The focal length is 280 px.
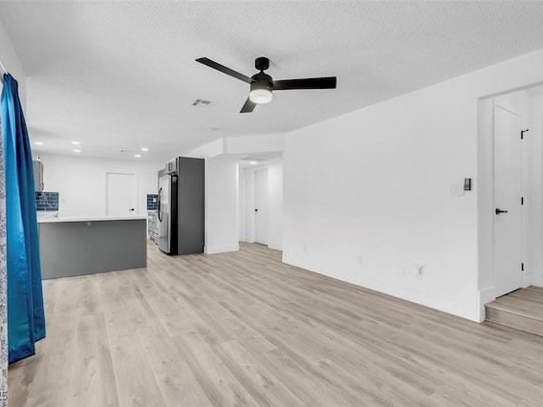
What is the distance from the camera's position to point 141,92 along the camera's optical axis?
330 cm

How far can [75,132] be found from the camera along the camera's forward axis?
513 centimetres

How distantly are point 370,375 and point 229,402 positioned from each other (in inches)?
38.1

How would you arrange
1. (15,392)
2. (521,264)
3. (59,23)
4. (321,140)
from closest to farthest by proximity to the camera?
(15,392) < (59,23) < (521,264) < (321,140)

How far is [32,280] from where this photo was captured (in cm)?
220

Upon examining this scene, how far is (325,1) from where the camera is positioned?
187cm

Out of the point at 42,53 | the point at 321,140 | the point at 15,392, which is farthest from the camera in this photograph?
the point at 321,140

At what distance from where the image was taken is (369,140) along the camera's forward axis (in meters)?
3.90

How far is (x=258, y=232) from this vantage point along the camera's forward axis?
26.7 feet

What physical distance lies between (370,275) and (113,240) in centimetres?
419

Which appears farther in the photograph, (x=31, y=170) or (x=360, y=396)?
(x=31, y=170)

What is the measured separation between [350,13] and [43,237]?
5021mm

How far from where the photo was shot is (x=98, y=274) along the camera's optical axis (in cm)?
454

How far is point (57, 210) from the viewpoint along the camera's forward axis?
754 centimetres

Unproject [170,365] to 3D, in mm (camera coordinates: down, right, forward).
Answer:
(1182, -738, 2017)

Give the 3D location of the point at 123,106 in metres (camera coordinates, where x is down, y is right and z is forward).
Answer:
(-1.34, -2.04, 3.79)

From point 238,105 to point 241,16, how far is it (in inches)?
72.3

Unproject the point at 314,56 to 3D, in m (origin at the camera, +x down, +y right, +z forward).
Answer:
(-1.32, 0.38, 2.55)

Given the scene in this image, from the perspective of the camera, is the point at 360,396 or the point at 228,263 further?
the point at 228,263

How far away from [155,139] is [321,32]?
4609 millimetres

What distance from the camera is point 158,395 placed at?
170 cm

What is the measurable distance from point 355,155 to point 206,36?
2635mm

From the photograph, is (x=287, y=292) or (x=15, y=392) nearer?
(x=15, y=392)
